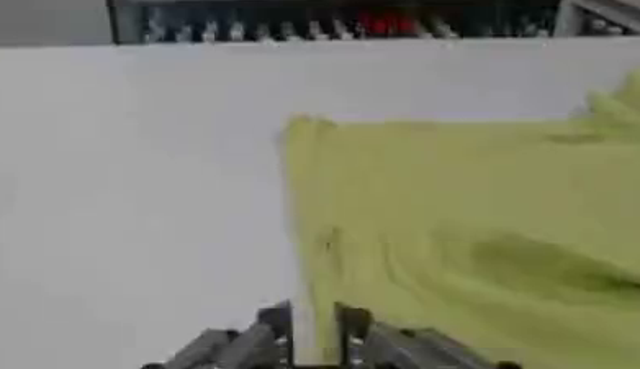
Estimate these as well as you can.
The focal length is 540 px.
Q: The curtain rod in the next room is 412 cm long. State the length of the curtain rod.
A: 412 cm
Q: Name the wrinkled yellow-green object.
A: A piece of cloth, possibly a shirt
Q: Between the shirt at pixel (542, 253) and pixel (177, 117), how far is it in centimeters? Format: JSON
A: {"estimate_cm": 33.3}
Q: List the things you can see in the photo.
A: Yellow-green cloth, white surface, gripper fingers, blurry background items
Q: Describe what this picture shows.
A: A robot gripper is positioned over the edge of a wrinkled yellow-green cloth lying on a white surface, with a row of blurry items in the background.
